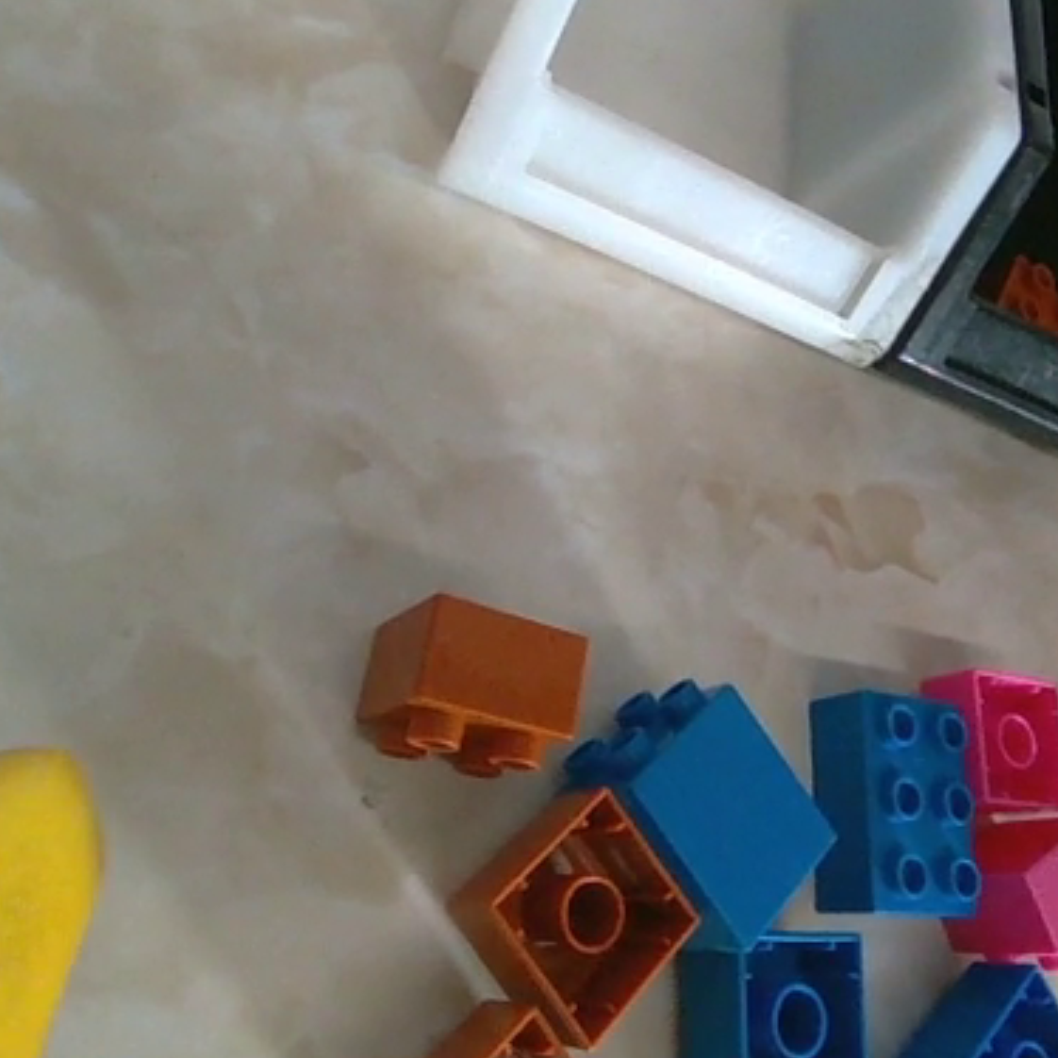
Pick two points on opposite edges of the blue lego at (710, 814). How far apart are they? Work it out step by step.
Actual span ~ 4.9 cm
Edge pixels: (626, 705), (782, 907)
Span in the image = sqrt((782 - 626)**2 + (907 - 705)**2) = 255 px
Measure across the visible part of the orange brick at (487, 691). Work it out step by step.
Actual span ~ 4.1 cm
Edge pixels: (370, 663), (579, 713)
Span in the image = sqrt((579 - 370)**2 + (713 - 663)**2) = 215 px
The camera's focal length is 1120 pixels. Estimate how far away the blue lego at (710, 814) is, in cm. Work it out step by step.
Distance from the camera = focal length * actual span / span in the image = 1120 * 4.9 / 255 = 21.5 cm
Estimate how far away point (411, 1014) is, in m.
0.20
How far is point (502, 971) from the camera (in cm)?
20.0
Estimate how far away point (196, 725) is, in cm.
19.6
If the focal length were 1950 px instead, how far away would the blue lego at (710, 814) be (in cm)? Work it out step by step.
Distance from the camera = focal length * actual span / span in the image = 1950 * 4.9 / 255 = 37.5 cm
